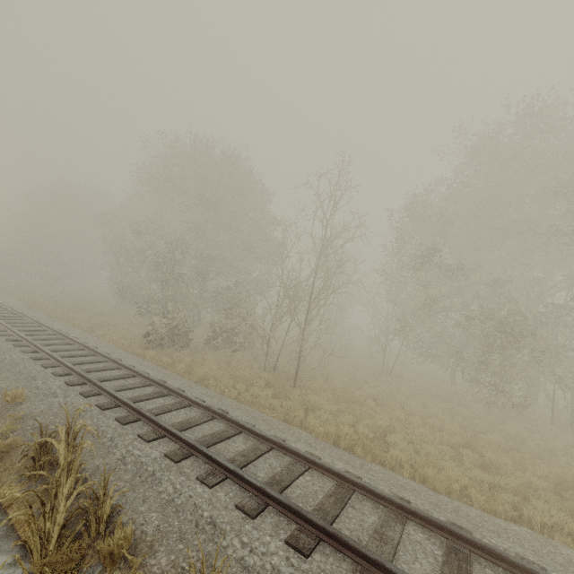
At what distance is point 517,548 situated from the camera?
4.96 metres

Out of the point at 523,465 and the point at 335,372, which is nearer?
the point at 523,465

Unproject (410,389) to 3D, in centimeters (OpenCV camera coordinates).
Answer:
(702, 585, 1634)

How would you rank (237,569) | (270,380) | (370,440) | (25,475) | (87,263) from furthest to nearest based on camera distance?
1. (87,263)
2. (270,380)
3. (370,440)
4. (25,475)
5. (237,569)

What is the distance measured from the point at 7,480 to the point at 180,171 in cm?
2163

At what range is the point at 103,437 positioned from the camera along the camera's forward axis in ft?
20.7

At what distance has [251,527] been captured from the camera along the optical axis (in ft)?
14.6

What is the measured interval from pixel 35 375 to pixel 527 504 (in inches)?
552

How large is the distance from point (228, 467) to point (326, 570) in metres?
2.33

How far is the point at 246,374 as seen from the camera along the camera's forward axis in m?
13.4

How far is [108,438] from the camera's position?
6.30 metres

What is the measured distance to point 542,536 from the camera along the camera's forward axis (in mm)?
5566

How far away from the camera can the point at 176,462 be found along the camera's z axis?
5664 millimetres

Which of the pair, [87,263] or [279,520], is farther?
[87,263]

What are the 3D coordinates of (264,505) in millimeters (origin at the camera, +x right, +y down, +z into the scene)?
(-388, 3710, 4875)

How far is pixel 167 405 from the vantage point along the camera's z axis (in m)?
8.05

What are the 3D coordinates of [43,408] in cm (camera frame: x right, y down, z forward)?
(-614, 306, 723)

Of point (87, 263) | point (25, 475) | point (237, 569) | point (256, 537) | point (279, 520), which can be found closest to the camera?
point (237, 569)

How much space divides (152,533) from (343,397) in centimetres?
959

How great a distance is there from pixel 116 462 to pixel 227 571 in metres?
3.17

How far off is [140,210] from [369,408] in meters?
34.3

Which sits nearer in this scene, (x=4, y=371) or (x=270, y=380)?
(x=4, y=371)
